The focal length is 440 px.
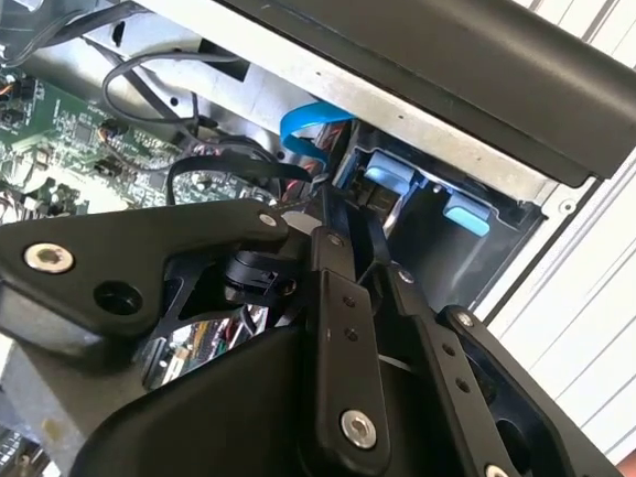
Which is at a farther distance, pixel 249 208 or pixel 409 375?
pixel 249 208

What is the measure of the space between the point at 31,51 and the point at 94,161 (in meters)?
0.156

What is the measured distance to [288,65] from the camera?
0.131 m

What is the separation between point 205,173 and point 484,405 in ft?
0.866

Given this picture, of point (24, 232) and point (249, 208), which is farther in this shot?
point (249, 208)

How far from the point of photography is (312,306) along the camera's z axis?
0.298 ft

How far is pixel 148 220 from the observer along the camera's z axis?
8.9 cm

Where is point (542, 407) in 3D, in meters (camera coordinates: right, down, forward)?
(0.048, 0.036, 0.092)

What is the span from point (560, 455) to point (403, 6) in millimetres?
115

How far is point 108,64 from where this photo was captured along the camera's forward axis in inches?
11.93

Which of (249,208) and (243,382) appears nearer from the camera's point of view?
(243,382)

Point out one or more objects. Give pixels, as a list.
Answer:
- looped blue flat wire (306,128)

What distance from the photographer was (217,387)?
69mm

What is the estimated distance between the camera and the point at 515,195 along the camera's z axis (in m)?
0.137

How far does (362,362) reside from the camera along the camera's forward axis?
0.258ft

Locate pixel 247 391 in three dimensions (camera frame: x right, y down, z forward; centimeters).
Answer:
(-1.1, 2.5, 7.1)

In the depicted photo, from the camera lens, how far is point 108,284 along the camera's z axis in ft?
0.235
